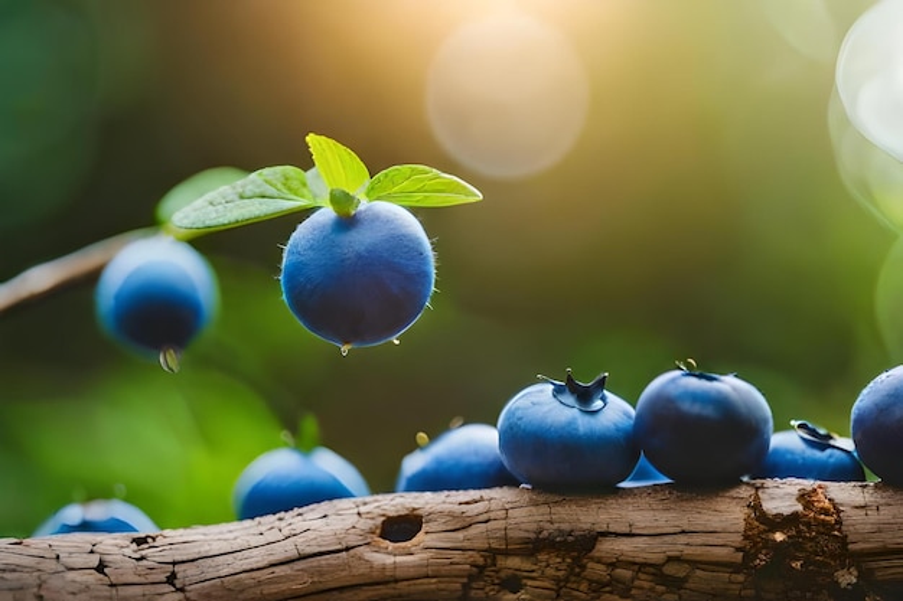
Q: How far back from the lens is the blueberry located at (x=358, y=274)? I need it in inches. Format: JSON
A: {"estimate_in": 5.1}
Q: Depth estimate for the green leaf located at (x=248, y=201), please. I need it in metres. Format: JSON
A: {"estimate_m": 0.135}
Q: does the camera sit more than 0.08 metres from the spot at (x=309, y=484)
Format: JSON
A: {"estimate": true}
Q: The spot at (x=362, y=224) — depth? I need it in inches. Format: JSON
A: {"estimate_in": 5.2}
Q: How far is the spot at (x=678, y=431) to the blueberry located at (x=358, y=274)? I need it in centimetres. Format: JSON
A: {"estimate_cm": 3.5}
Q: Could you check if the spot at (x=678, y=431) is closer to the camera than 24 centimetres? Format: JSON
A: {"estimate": true}
